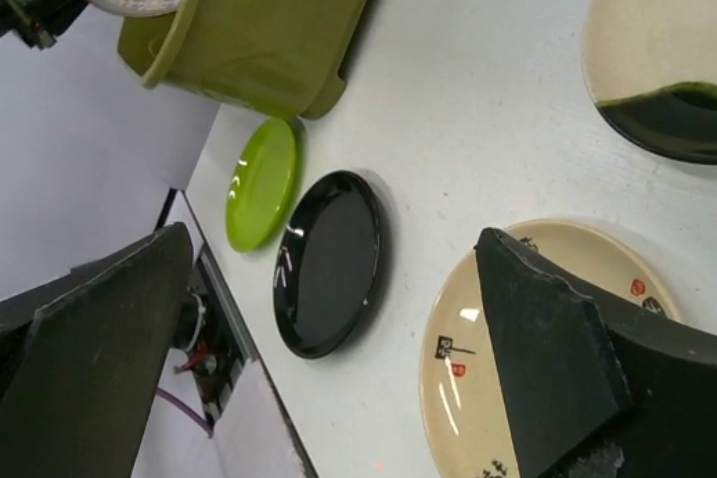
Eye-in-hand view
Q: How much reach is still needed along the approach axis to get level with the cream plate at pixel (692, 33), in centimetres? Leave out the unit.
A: 13.2
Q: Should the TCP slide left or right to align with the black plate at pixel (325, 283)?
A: left
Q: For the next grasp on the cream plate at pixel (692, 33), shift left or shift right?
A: right
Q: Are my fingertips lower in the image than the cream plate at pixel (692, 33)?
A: yes
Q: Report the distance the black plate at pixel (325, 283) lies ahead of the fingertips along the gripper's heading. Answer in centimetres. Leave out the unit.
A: 12.9
